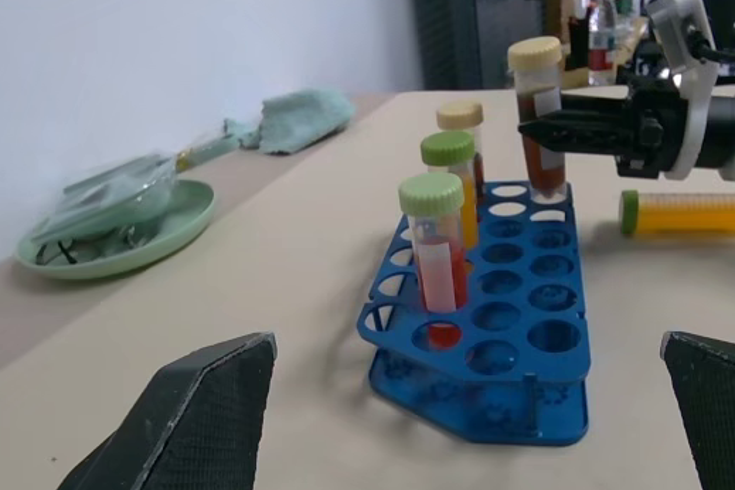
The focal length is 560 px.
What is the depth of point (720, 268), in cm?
38.9
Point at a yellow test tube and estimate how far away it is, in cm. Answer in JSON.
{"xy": [649, 215], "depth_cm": 43.5}
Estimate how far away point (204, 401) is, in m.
0.07
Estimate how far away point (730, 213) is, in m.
0.42
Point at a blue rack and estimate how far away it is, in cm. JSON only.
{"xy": [507, 380], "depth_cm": 26.6}
